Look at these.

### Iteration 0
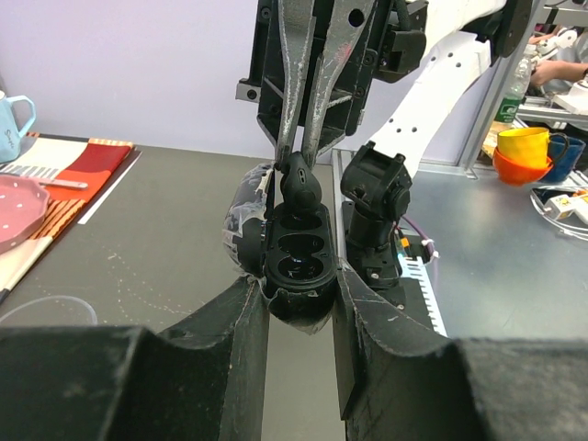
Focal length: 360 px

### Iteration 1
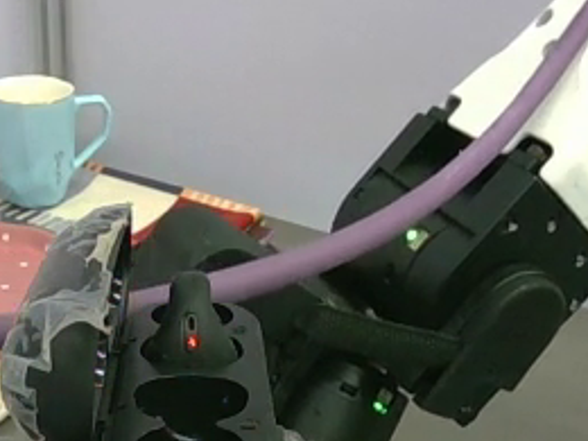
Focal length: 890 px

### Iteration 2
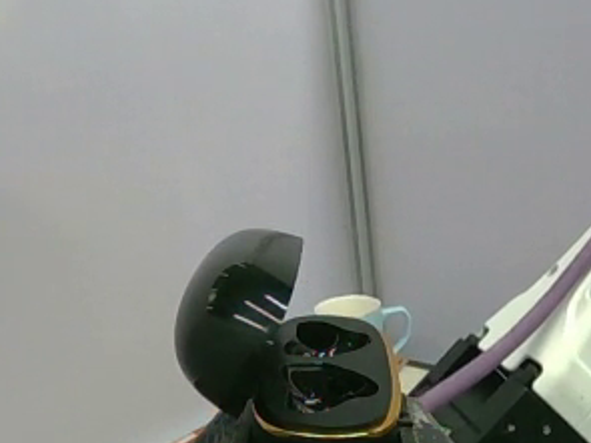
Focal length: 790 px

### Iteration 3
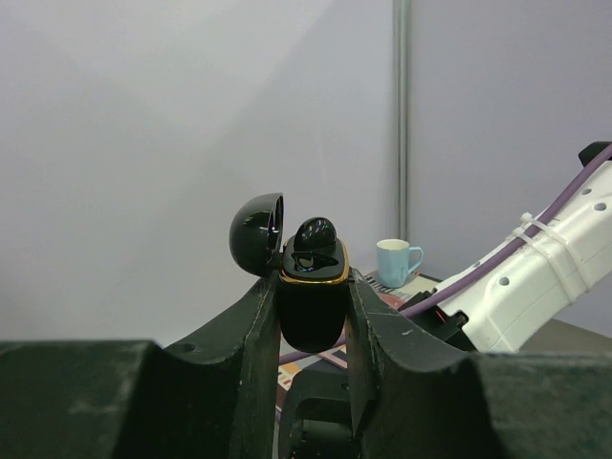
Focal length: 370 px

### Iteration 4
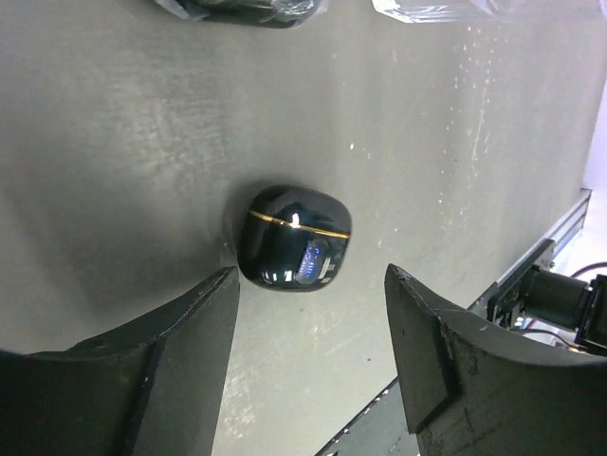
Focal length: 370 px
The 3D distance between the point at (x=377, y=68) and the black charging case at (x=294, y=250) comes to 10.5 centimetres.
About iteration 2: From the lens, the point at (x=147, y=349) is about 90.2 centimetres away.
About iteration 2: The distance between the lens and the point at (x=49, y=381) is 81.3 centimetres.
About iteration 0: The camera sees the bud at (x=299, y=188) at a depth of 14.0 centimetres.
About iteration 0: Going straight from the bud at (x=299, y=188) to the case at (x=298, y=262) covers 3.5 centimetres.
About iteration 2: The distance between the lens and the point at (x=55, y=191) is 81.4 centimetres.
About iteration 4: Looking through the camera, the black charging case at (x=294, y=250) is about 14.7 centimetres away.
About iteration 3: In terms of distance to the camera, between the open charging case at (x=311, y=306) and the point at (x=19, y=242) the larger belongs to the point at (x=19, y=242).
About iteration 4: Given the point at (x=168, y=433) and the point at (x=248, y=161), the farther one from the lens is the point at (x=248, y=161).
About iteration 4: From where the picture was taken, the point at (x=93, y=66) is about 10.4 centimetres away.
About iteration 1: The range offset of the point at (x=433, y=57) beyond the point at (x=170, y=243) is 57.1 centimetres.
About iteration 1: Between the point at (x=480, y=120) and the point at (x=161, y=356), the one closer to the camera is the point at (x=161, y=356).
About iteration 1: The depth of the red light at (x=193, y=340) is 13.0 centimetres.
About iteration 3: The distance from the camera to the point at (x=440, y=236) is 104.4 centimetres.
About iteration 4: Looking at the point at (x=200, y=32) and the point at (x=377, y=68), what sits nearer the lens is the point at (x=200, y=32).
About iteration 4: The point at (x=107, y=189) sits 11.5 centimetres from the camera.
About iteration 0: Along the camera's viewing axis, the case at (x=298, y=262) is 11.7 centimetres out.
